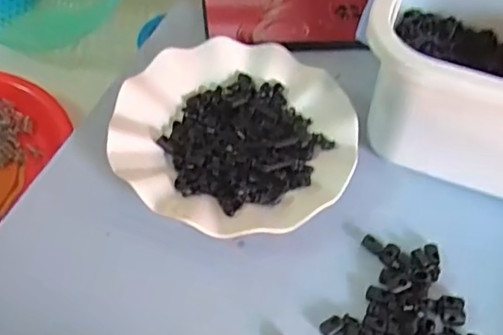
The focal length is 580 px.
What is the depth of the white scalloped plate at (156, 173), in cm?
45.5
